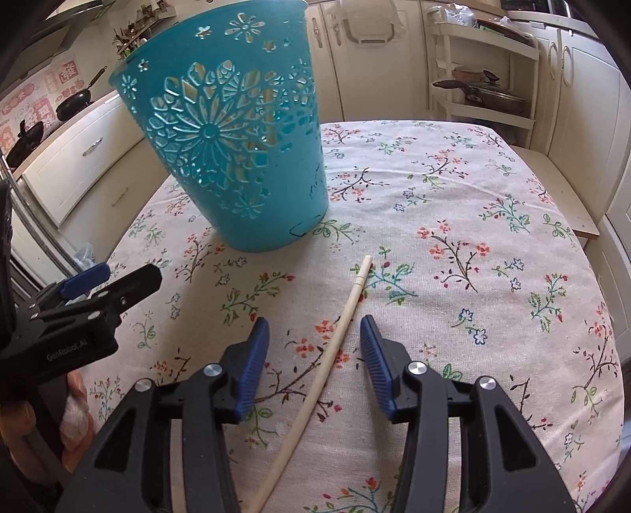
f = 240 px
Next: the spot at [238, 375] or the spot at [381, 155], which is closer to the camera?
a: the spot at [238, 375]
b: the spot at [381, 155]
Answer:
a
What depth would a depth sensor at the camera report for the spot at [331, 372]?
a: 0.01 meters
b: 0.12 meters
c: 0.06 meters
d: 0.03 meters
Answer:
b
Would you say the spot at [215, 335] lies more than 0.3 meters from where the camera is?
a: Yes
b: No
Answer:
b
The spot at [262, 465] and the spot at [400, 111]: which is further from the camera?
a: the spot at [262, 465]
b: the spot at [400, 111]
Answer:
b
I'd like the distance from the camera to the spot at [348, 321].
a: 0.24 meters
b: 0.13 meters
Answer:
b
